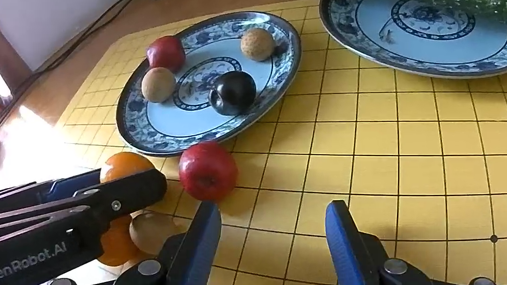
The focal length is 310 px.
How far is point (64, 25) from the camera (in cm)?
44.7
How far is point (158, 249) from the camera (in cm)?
13.6
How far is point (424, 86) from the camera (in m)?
0.170
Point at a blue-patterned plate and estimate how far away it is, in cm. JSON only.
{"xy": [155, 129], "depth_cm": 20.6}
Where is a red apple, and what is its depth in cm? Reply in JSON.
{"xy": [208, 169], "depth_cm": 14.3}
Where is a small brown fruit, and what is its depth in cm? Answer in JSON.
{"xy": [158, 81], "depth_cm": 21.0}
